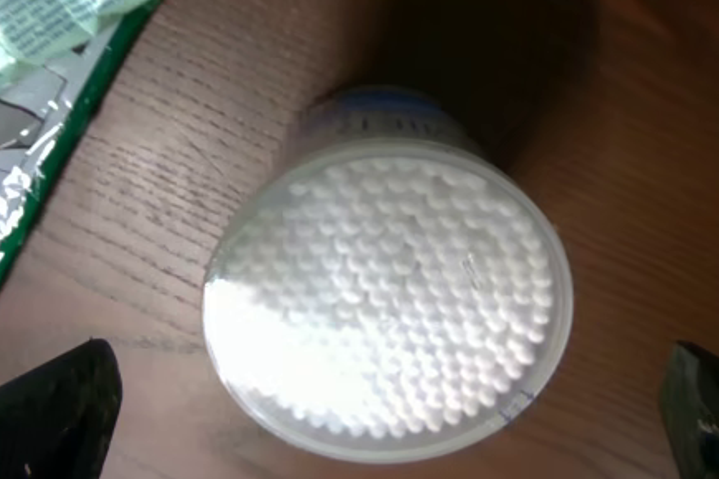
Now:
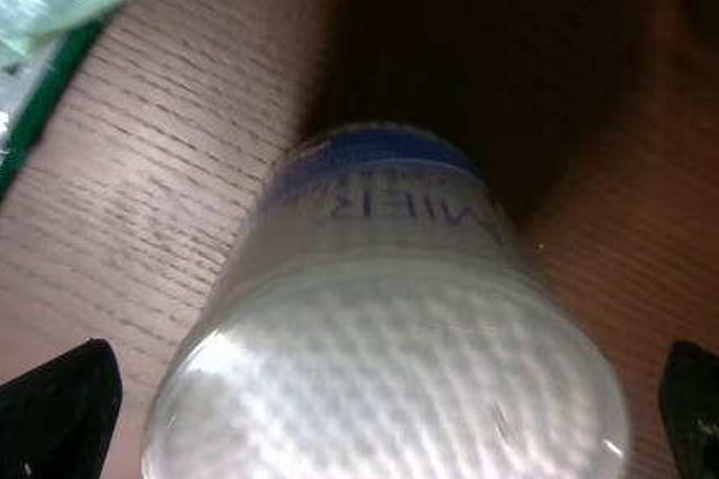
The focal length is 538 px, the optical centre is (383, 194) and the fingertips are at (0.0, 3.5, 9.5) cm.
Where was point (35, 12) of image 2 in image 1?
out of view
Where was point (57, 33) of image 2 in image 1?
[118, 17]
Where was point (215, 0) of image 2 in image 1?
out of view
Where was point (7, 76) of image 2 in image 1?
[75, 56]
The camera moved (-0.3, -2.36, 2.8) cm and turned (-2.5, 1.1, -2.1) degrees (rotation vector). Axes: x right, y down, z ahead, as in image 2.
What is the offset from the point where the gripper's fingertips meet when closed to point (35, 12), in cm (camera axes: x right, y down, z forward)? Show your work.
Match in image 1: out of view, so can't triangulate
Estimated depth ~ 11.1 cm
Right of the camera = (x - centre x) * depth / focal length = (35 - 383) * 11.1 / 538 = -7.2 cm
Down from the camera = (y - centre y) * depth / focal length = (12 - 194) * 11.1 / 538 = -3.8 cm
From the fingertips = (right, down, depth) - fingertips = (-7.2, -3.8, 11.1) - (0.0, 3.5, 9.5) = (-7.2, -7.3, 1.6) cm
Between the fingers? no
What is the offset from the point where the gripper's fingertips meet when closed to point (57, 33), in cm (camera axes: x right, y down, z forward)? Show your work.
Match in image 1: (118, 17)
Lens distortion: small
With the camera's turn undone = (118, 17) rotated by (2.5, -1.1, 2.1) degrees = (108, -21)
Disparity in y = -21 - 33 = -54 px
Pixels from centre = -21 - 194 = -215 px
Depth = (focal length * move down - pixels from centre * move ahead) / disparity = (538 * (-2.36) - (-215) * 2.8) / (-54) = (-1269.68 - (-602)) / (-54) = -667.68 / (-54) = 12.4 cm
Right of the camera = (x - centre x) * depth / focal length = (57 - 383) * 12.4 / 538 = -7.5 cm
Down from the camera = (y - centre y) * depth / focal length = (33 - 194) * 12.4 / 538 = -3.7 cm
From the fingertips = (right, down, depth) - fingertips = (-7.5, -3.7, 12.4) - (0.0, 3.5, 9.5) = (-7.5, -7.2, 2.9) cm
Between the fingers? no
